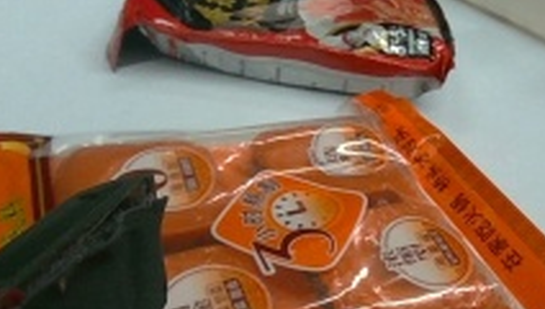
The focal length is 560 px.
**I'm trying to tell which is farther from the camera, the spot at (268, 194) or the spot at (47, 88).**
The spot at (47, 88).

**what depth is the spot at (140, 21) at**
Around 320 mm.

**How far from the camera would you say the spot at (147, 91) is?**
Around 316 mm.

